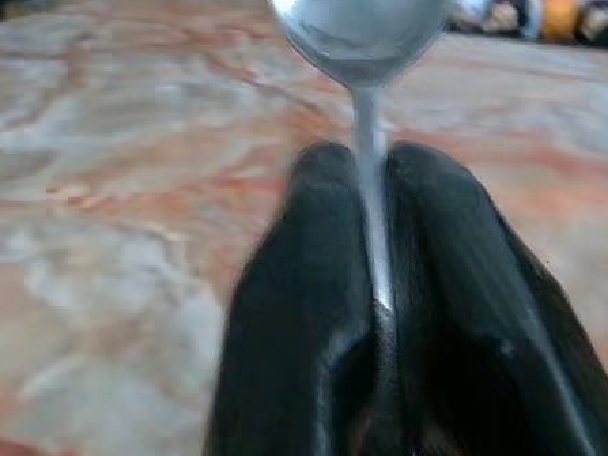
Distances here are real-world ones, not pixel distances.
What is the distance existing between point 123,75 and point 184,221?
11.04 inches

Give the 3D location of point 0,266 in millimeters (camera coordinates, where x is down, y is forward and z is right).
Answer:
(19, 274, -153)

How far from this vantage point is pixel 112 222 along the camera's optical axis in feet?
1.018

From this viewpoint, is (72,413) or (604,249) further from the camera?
(604,249)

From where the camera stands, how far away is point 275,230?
72 mm

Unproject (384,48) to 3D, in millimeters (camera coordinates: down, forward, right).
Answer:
(-38, 114, 17)

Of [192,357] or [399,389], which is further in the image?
[192,357]

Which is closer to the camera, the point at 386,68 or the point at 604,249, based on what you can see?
the point at 386,68

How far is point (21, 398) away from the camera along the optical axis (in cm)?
20.9

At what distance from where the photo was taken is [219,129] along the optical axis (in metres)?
0.425

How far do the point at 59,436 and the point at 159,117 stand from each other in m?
0.297

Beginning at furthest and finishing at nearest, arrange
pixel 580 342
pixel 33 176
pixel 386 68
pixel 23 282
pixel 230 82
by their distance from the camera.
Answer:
pixel 230 82
pixel 33 176
pixel 23 282
pixel 386 68
pixel 580 342

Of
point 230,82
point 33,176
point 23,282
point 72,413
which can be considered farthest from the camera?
point 230,82

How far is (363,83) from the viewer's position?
11.7 centimetres

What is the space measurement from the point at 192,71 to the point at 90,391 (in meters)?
0.401

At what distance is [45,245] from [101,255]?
3.3 cm

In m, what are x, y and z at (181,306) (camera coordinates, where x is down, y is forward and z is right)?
(0.036, 0.254, -0.056)

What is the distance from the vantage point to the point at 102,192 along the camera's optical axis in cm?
33.8

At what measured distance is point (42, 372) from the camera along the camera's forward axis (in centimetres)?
21.9

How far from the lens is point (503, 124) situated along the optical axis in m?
0.455

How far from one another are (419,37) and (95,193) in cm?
27.1

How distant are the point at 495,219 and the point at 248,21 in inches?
29.72

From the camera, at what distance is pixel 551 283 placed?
2.61 inches
